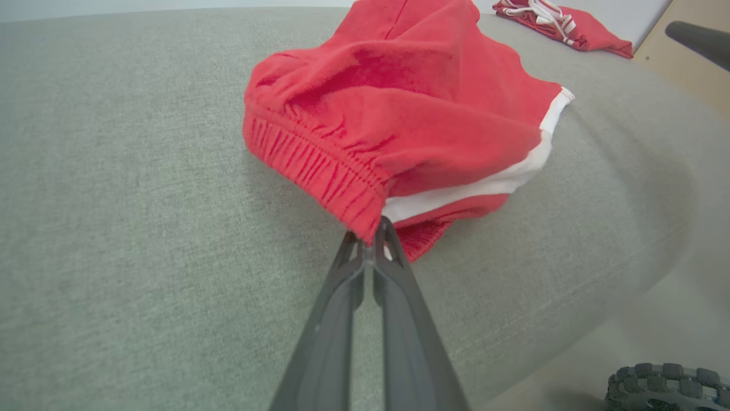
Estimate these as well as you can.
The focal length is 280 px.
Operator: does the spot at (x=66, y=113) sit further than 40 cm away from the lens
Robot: No.
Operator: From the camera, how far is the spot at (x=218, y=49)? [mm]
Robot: The spot at (x=218, y=49) sits 234 mm from the camera.
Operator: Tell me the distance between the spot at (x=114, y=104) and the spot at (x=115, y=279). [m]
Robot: Straight-line distance, the spot at (x=114, y=104) to the spot at (x=115, y=279): 0.129 m.
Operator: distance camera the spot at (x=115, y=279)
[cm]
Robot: In camera coordinates, the spot at (x=115, y=279) has a depth of 12.4 cm.
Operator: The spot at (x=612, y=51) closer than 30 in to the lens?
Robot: Yes.
